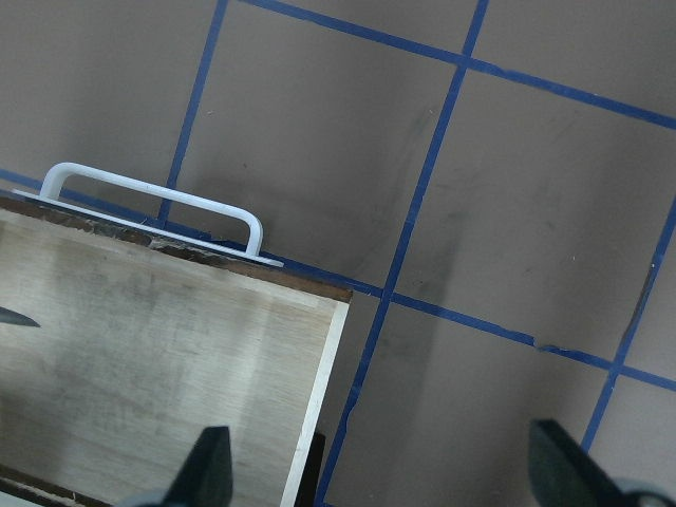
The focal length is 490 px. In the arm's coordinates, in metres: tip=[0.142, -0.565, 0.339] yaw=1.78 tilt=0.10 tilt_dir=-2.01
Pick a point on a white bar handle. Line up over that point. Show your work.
White bar handle: pixel (64, 169)
Going straight down, the gripper lands at: (379, 298)
Offset right in the image ≈ -0.233 m
Offset up in the image ≈ 0.119 m
Image right, in the arm's axes = (cos(yaw), sin(yaw)) = (cos(1.78), sin(1.78)) = (-0.208, 0.978)
Image up, in the arm's axes = (-sin(yaw), cos(yaw)) = (-0.978, -0.208)
Move = offset right × image right + offset up × image up = -0.233 × (-0.208, 0.978) + 0.119 × (-0.978, -0.208) = (-0.068, -0.253) m
Goal = tip + move = (0.142, -0.565) + (-0.068, -0.253) = (0.074, -0.818) m
Length of the move = √((-0.068)² + (-0.253)²) = 0.262 m
Lined up to begin with (within 0.02 m)? 0.262 ≥ 0.02, so no
